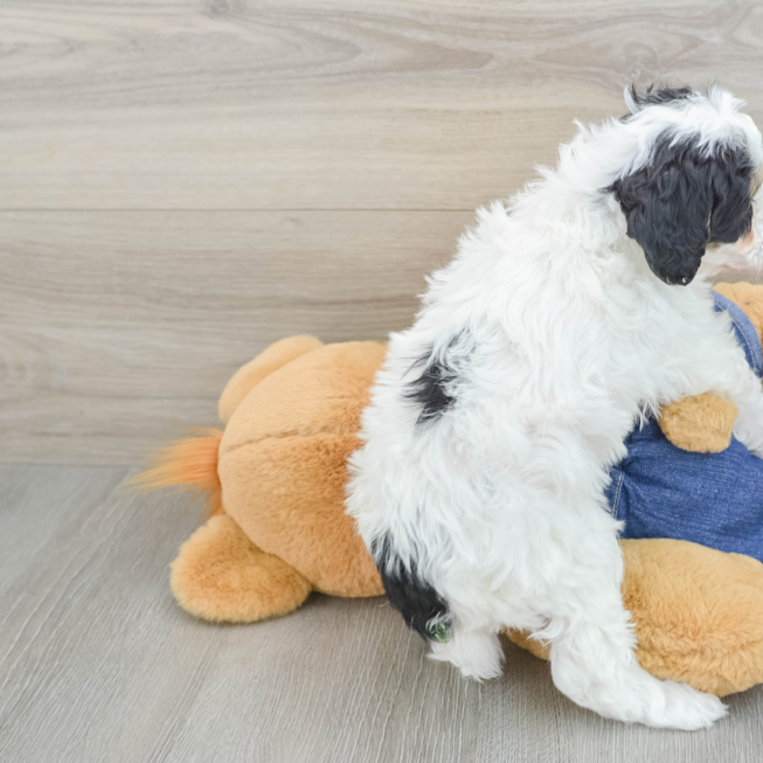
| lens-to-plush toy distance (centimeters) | 71 |
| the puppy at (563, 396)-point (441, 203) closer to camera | puppy at (563, 396) |
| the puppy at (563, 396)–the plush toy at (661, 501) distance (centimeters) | 13 |
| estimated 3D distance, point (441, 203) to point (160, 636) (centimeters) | 38 |
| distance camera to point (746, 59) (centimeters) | 79 |
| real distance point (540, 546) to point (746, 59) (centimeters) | 40 |
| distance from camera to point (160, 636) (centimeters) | 78 |
